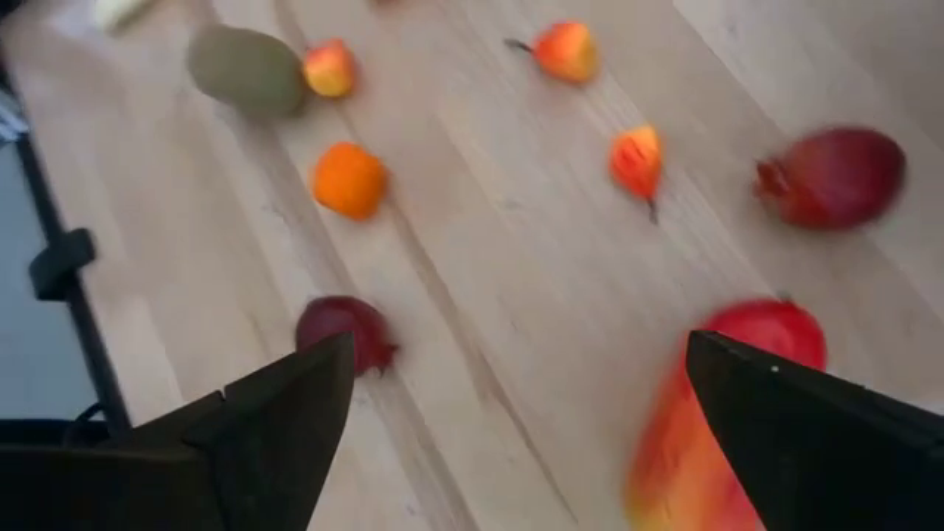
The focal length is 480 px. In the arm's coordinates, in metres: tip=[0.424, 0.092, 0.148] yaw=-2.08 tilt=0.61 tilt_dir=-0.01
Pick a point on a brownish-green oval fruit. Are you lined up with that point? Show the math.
Brownish-green oval fruit: pixel (244, 67)
Spot straight below the gripper: (584, 347)
Offset right in the image ≈ -0.183 m
Offset up in the image ≈ 0.161 m
Image right, in the arm's axes = (cos(yaw), sin(yaw)) = (cos(-2.08), sin(-2.08)) = (-0.487, -0.873)
Image up, in the arm's axes = (-sin(yaw), cos(yaw)) = (0.873, -0.487)
Move = offset right * image right + offset up * image up = -0.183 * (-0.487, -0.873) + 0.161 * (0.873, -0.487) = (0.230, 0.081) m
New position = tip + move = (0.424, 0.092) + (0.230, 0.081) = (0.654, 0.173) m
Distance to move = sqrt(0.230^2 + 0.081^2) = 0.244 m
Lined up (within 0.02 m)? 0.244 >= 0.02, so no
